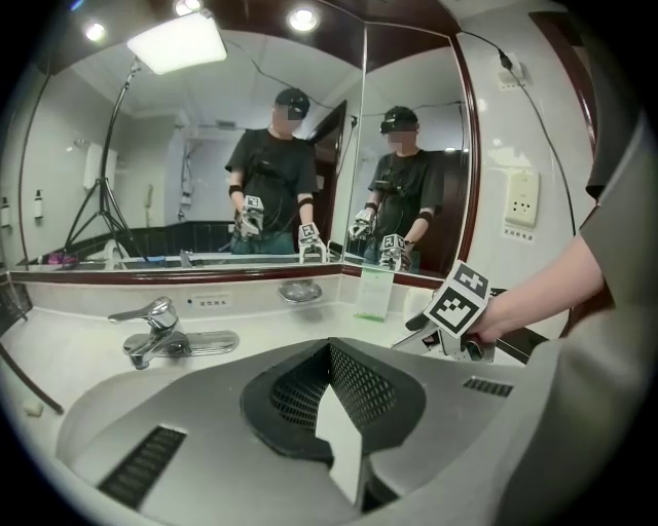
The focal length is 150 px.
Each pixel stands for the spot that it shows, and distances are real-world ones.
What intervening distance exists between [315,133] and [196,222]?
195.5cm

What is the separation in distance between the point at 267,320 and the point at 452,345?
0.40 metres

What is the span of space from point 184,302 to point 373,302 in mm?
499

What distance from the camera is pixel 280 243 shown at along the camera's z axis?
0.98 metres

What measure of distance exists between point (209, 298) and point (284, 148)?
34.31 inches

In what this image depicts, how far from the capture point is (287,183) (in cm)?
85.7

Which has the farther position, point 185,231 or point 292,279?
point 185,231

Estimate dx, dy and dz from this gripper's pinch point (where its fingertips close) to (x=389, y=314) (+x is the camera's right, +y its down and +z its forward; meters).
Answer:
(0.191, 0.117, 0.346)

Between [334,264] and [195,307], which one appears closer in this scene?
[195,307]

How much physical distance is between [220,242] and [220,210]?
494mm

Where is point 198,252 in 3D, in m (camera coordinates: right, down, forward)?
(-1.932, -0.138, 1.972)

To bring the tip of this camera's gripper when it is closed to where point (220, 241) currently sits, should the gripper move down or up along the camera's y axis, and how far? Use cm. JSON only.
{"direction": "up", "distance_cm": 34.7}

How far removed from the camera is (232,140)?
1610mm

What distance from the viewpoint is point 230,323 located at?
33.8 cm

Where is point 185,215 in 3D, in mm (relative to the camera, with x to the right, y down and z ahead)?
(-1900, -625, 1628)

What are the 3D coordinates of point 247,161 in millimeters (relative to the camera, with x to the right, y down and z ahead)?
(-451, -572, 744)

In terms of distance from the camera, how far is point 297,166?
839 mm

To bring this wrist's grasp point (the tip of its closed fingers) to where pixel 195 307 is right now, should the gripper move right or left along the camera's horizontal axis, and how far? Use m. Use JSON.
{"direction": "left", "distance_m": 0.330}

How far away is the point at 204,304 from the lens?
318mm

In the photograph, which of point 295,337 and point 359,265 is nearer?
point 295,337

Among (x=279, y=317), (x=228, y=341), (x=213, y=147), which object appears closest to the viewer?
(x=228, y=341)

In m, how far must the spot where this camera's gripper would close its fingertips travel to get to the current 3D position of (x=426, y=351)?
0.22

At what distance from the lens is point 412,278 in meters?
0.43

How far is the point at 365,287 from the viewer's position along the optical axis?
0.43 meters

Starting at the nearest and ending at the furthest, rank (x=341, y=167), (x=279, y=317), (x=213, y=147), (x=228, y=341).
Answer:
(x=228, y=341), (x=279, y=317), (x=341, y=167), (x=213, y=147)

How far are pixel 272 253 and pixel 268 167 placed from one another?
52.2 cm

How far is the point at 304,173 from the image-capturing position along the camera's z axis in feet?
2.78
